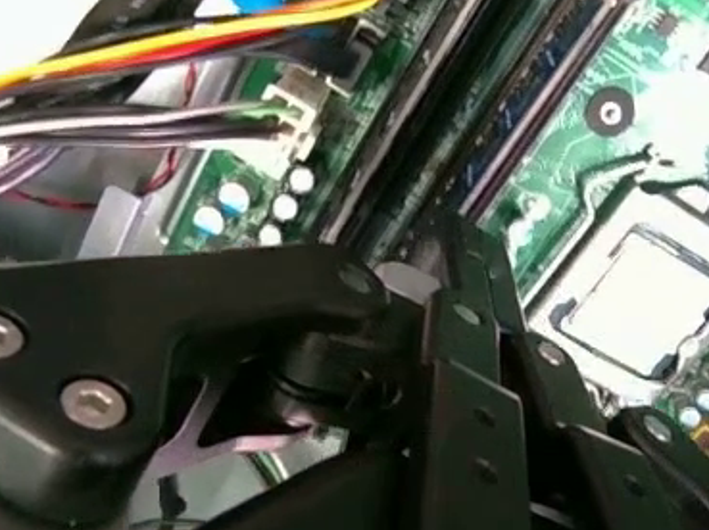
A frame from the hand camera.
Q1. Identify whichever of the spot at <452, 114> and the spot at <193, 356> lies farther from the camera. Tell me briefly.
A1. The spot at <452, 114> sits farther back.

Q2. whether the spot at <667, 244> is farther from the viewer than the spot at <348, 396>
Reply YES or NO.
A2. YES

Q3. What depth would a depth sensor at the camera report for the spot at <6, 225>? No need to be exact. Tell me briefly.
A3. That's 230 millimetres.

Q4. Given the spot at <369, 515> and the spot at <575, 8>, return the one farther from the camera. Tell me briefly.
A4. My answer is the spot at <575, 8>.

